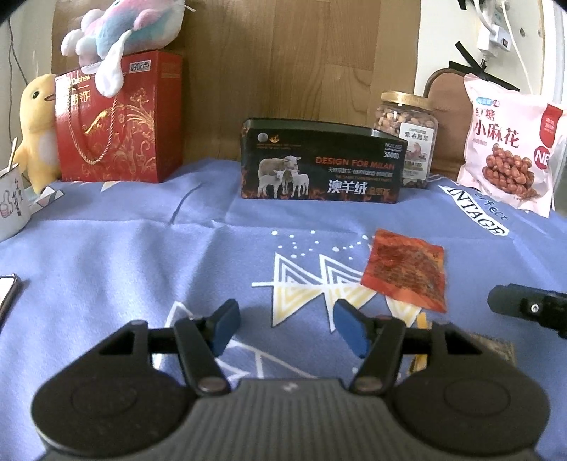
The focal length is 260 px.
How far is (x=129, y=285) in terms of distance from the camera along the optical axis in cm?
16.7

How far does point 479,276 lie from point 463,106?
0.387m

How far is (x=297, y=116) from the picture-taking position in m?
0.428

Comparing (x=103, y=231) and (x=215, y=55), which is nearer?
(x=103, y=231)

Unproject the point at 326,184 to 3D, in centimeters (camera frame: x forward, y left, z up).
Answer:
(30.6, -4.3, 7.0)

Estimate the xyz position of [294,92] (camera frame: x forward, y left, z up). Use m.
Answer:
(0.401, -0.008, 0.259)

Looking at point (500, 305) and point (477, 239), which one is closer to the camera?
point (500, 305)

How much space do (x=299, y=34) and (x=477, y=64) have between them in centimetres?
36.9

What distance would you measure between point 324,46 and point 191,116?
0.261 meters

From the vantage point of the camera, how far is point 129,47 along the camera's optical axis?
0.731 ft

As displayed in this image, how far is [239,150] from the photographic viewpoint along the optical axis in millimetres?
446

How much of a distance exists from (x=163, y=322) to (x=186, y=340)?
0.080 m

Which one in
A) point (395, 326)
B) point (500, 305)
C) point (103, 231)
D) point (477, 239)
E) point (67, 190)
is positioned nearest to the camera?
point (395, 326)

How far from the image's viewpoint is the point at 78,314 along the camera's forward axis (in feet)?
0.457

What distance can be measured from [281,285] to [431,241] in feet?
0.531

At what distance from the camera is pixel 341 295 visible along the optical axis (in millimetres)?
181

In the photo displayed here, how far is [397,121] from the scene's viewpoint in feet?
1.137

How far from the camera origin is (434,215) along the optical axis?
302 millimetres

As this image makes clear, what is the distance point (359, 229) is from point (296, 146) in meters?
0.114

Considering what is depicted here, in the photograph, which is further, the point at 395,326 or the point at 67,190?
the point at 67,190

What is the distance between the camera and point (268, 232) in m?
0.235

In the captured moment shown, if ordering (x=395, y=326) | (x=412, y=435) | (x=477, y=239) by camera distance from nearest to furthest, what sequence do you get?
(x=412, y=435) < (x=395, y=326) < (x=477, y=239)

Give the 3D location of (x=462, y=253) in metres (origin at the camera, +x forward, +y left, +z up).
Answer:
(0.227, -0.175, -0.010)
